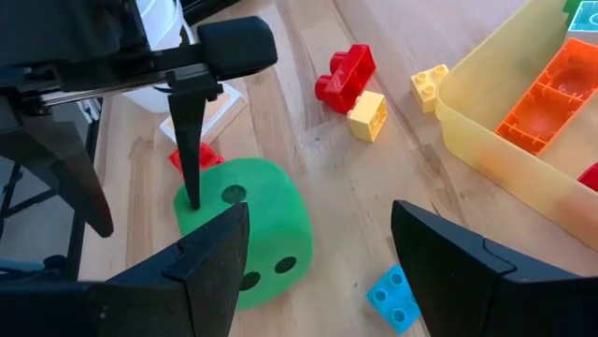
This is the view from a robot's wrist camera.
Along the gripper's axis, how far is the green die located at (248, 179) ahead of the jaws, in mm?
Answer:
Approx. 99 millimetres.
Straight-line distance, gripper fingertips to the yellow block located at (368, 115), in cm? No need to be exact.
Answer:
About 17 centimetres straight-line.
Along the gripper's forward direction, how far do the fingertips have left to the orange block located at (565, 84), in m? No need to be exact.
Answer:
About 0.12 metres along the axis.
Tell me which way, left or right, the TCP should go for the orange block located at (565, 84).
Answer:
I'm going with right.
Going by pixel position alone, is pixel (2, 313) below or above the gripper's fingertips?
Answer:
Pixel (2, 313) appears below the gripper's fingertips in the 2D image.
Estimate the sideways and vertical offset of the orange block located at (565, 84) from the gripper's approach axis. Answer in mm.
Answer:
Move the gripper 173 millimetres right and 36 millimetres up.
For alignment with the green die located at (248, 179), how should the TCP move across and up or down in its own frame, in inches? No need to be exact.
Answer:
To center the green die located at (248, 179) on the tool axis, the gripper moves 2 inches left and 1 inch down.
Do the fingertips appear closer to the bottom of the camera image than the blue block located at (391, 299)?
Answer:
No.
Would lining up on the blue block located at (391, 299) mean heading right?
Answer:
yes
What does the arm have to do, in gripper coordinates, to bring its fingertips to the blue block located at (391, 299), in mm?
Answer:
The TCP reaches the blue block located at (391, 299) after a tool-frame translation of 52 millimetres right, 98 millimetres down and 63 millimetres forward.
